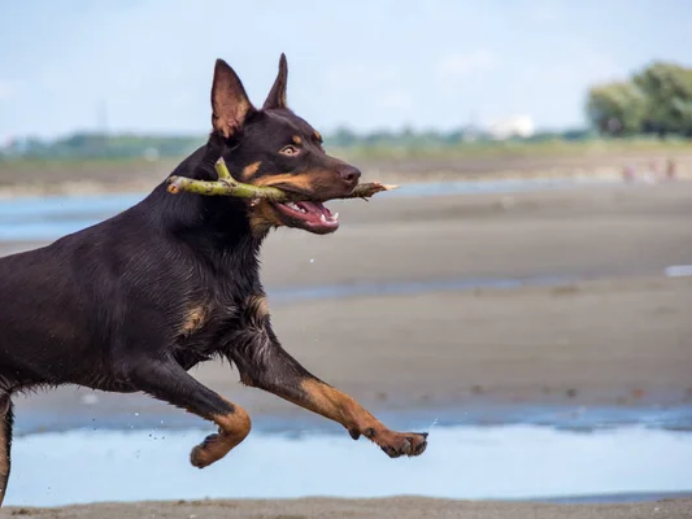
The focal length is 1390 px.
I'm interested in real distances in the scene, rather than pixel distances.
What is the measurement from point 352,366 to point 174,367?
5471 millimetres

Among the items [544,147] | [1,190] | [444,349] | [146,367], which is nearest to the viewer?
[146,367]

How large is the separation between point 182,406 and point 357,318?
25.8 ft

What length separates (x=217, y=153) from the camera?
6409 mm

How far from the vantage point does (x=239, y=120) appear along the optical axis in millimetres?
6371

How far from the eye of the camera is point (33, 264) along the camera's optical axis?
6.54 metres

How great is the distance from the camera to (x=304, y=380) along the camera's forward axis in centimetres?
647

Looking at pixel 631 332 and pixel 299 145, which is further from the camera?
pixel 631 332

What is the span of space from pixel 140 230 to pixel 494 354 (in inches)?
231

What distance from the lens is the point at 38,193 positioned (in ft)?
156

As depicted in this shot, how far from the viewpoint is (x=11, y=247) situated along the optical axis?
22650 millimetres

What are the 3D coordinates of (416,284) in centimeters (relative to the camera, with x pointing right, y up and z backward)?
(85, -31, -1682)

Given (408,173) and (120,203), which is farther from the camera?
(408,173)

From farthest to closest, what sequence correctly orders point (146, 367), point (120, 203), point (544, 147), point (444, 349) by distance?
point (544, 147), point (120, 203), point (444, 349), point (146, 367)

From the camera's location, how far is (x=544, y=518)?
22.7ft

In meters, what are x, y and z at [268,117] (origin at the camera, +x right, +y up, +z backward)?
(-0.36, 0.66, -6.43)

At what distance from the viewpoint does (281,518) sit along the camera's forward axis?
7138mm

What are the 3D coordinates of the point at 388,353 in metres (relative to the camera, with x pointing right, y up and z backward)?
(0.37, -0.81, -12.02)

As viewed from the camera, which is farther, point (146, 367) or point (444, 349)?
point (444, 349)

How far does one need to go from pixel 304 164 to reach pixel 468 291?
9667 millimetres

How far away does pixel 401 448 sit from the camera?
6186 millimetres

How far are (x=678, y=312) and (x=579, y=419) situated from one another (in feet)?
14.8

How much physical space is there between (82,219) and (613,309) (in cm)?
1844
